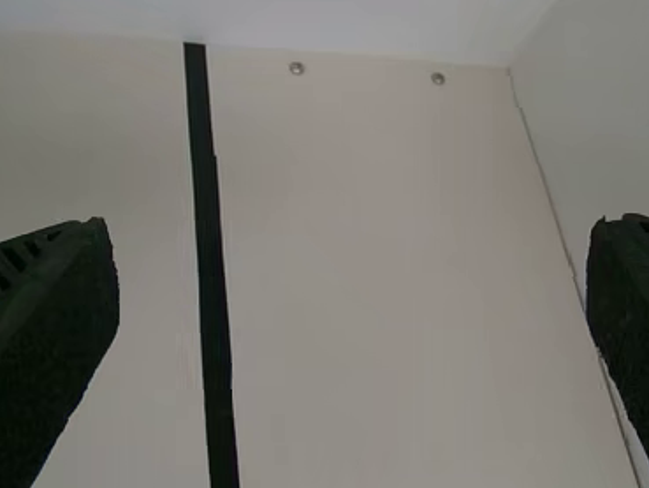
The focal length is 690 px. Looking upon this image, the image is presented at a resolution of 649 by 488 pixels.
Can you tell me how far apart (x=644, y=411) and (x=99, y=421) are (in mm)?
422

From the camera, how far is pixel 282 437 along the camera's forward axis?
0.482 metres

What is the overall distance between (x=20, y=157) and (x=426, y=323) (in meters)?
0.327

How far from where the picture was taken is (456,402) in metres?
0.523

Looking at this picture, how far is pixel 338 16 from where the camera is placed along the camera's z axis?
1.966ft

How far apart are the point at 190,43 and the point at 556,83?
334 mm

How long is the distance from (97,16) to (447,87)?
31.9 centimetres

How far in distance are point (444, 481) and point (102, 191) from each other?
32.4cm

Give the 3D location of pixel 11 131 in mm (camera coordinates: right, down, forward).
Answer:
(-230, -84, 532)

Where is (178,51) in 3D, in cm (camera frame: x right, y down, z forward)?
(-12.4, -16.5, 60.0)

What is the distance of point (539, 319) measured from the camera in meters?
0.573

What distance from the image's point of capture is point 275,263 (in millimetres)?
537

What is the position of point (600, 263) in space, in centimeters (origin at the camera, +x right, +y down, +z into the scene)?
(4.4, 0.3, 10.6)

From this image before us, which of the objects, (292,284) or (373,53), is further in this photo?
(373,53)

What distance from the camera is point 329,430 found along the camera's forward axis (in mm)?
492

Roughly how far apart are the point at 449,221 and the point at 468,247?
0.094 feet

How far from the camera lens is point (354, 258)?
556 millimetres

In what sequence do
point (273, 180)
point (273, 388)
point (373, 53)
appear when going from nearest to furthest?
point (273, 388) < point (273, 180) < point (373, 53)

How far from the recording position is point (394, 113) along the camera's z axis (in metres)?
0.630

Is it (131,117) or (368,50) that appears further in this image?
(368,50)

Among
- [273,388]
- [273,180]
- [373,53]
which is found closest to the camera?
[273,388]

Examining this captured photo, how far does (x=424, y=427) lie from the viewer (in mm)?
509

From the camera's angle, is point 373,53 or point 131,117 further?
point 373,53
